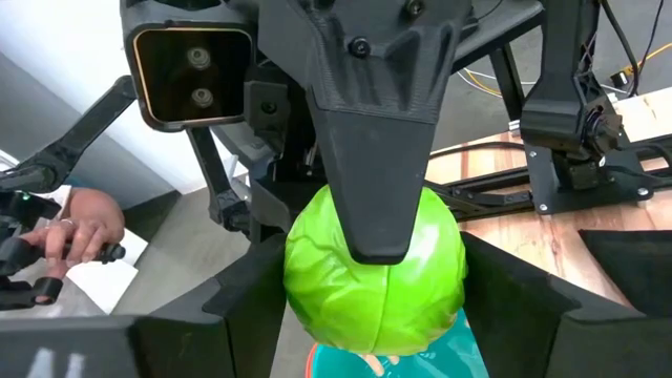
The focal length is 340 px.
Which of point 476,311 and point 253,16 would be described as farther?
point 253,16

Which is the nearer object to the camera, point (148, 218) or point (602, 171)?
point (602, 171)

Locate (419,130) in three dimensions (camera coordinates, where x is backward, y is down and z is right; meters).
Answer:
(-0.077, -0.013, 0.017)

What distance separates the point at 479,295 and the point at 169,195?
438.6 centimetres

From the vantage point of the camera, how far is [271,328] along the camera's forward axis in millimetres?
88

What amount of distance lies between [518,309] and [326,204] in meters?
0.052

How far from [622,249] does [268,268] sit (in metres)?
0.450

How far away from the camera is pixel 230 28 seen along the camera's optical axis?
11.7 centimetres

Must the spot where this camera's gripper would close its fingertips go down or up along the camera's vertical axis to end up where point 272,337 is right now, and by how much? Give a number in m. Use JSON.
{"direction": "down", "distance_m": 0.020}

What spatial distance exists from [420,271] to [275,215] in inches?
3.13

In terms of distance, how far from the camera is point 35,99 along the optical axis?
9.724ft

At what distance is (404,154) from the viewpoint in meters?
0.076

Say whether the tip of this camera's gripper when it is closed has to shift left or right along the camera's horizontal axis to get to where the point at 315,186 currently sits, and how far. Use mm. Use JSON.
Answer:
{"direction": "left", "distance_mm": 22}

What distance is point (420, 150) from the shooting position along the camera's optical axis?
76 millimetres

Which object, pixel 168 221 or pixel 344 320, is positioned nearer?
pixel 344 320

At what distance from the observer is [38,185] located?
15.93 inches

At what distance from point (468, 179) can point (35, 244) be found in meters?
0.605

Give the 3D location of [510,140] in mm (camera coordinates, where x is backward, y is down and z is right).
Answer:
(-609, -89, 304)

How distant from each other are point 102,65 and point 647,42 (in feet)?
11.501

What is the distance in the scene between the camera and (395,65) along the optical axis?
0.264 ft

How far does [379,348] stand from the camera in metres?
0.087

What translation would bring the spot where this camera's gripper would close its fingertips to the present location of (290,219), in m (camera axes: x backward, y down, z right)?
(-0.027, -0.006, -0.031)

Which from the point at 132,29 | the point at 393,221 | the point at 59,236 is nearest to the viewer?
the point at 393,221

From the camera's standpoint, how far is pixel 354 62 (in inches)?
3.15

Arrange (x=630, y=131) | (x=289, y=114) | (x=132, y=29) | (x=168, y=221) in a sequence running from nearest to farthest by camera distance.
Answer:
(x=132, y=29)
(x=289, y=114)
(x=630, y=131)
(x=168, y=221)

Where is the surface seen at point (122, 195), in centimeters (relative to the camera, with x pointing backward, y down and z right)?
(-365.7, 6.6, -237.8)

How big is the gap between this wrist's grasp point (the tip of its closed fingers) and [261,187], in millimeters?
62
